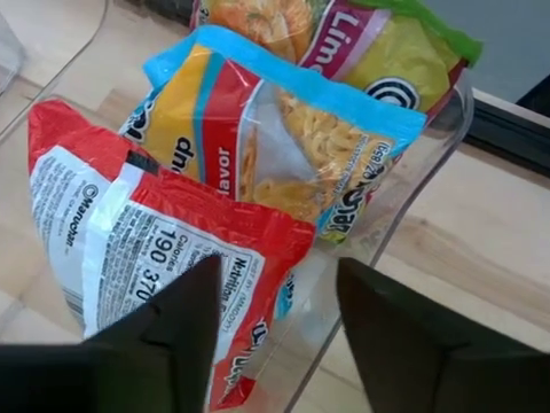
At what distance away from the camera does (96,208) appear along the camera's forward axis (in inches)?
4.82

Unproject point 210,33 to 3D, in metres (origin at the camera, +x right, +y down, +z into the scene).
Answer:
(-0.025, -0.067, 0.142)

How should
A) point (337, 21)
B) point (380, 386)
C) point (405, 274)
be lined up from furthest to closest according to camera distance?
point (405, 274), point (337, 21), point (380, 386)

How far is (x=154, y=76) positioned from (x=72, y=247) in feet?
0.262

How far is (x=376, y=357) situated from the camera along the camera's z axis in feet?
0.268

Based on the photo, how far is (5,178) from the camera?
0.785 feet

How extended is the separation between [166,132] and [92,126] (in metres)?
0.029

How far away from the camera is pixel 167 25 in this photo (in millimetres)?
282

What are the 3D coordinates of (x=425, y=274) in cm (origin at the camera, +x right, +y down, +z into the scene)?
(9.2, 4.2, 23.6)

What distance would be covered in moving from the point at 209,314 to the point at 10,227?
0.216 metres

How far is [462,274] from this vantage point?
0.237 metres

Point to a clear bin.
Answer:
[418, 182]

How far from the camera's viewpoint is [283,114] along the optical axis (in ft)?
0.456

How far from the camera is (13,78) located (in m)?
0.263

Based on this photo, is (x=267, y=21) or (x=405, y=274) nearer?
(x=267, y=21)

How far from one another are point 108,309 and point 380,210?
0.582ft

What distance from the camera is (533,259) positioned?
0.242 m

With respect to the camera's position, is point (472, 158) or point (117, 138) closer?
point (117, 138)
